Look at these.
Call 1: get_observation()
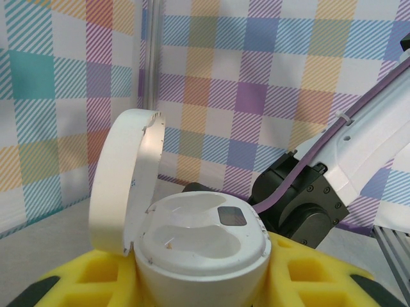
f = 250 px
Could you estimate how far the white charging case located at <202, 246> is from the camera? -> 6.5 centimetres
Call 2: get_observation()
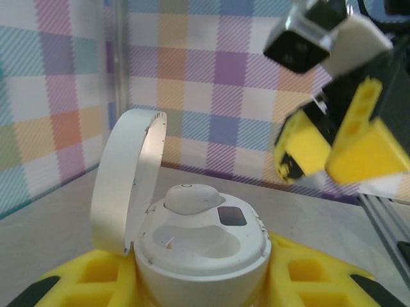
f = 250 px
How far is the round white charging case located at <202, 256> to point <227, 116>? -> 69.1 centimetres
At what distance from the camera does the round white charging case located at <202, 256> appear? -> 6.3 centimetres
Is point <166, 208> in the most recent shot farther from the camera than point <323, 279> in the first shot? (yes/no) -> Yes
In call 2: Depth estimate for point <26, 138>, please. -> 52.5 centimetres
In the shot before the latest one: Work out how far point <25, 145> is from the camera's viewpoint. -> 50.5 centimetres
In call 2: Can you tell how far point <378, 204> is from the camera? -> 63.4 centimetres
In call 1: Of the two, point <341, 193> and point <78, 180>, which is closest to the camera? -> Point <341, 193>
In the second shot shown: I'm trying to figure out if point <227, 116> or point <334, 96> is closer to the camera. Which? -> Point <334, 96>
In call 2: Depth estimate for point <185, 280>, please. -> 5.5 centimetres
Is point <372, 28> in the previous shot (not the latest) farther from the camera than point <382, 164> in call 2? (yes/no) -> Yes
